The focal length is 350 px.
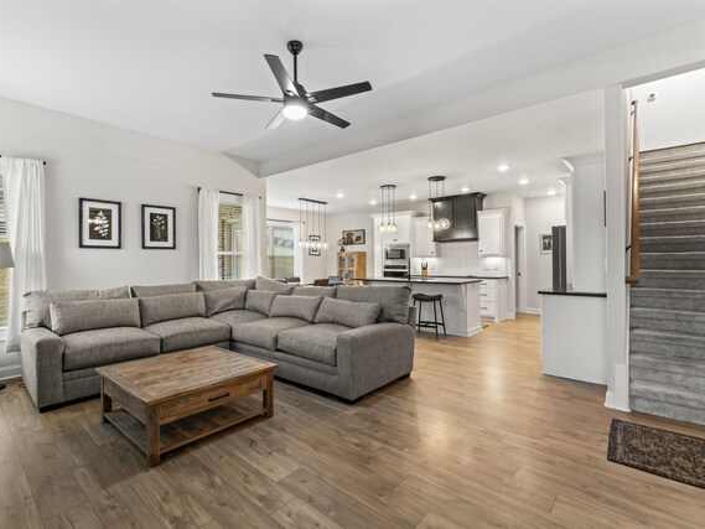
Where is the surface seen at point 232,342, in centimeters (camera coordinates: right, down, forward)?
(-148, 95, 425)

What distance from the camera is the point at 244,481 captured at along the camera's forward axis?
1981 mm

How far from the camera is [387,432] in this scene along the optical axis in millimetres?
2568

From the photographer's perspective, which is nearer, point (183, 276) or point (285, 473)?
point (285, 473)

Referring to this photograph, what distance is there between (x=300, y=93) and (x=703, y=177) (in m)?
5.59

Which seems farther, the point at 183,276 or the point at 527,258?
the point at 527,258

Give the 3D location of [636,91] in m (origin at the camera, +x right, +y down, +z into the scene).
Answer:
(4.41, -2.71, 5.69)

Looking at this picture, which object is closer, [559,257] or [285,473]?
[285,473]

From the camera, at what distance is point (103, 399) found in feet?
8.74

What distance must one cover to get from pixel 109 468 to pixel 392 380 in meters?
2.39

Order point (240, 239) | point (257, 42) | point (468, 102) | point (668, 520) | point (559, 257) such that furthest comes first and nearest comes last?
1. point (559, 257)
2. point (240, 239)
3. point (468, 102)
4. point (257, 42)
5. point (668, 520)

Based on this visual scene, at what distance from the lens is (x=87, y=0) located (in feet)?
7.62

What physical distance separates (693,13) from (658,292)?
2471 millimetres

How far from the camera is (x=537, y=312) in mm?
8242

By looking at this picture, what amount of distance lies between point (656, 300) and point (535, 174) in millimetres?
3117

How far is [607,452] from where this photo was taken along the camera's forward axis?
7.71 feet

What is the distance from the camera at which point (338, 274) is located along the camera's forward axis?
10983 millimetres

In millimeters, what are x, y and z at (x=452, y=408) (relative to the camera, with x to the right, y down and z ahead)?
(844, 1219, 3029)

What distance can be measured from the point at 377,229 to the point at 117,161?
6057 mm

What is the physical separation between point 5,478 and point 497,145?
5524 millimetres

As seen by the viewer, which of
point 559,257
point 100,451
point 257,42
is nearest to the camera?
point 100,451

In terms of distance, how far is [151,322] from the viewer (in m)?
4.02

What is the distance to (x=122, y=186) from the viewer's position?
15.0 feet
